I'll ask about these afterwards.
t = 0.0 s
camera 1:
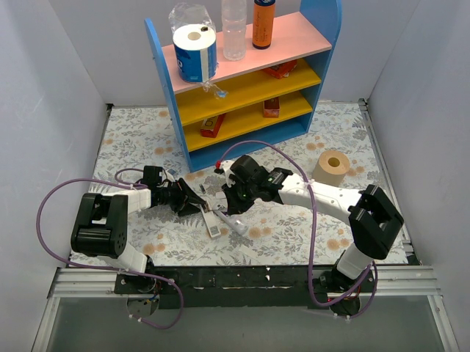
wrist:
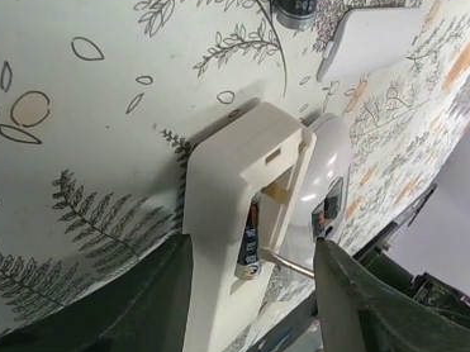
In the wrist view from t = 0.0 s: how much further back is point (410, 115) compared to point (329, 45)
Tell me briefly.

176 millimetres.

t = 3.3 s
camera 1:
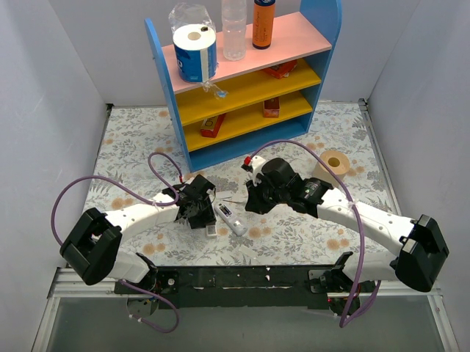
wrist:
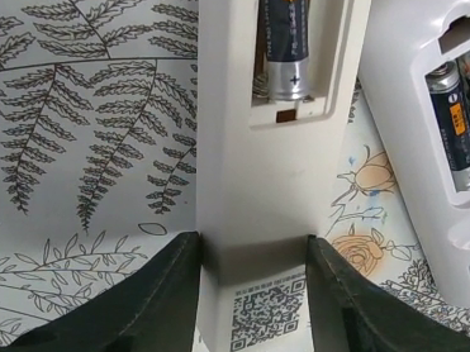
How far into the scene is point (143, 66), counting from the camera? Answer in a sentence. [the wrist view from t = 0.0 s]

It's 102 millimetres away.

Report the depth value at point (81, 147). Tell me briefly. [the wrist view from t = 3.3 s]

Looks like 136 millimetres.

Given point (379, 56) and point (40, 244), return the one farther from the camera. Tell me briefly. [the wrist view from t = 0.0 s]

Probably point (379, 56).

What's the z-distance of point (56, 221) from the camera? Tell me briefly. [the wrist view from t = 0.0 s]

Depth: 109 millimetres.

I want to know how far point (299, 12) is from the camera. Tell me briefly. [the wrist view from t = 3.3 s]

Roughly 106 millimetres from the viewpoint.

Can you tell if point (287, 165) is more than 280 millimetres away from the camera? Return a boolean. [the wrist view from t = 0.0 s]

False

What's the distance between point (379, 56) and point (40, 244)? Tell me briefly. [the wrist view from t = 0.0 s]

approx 140 millimetres

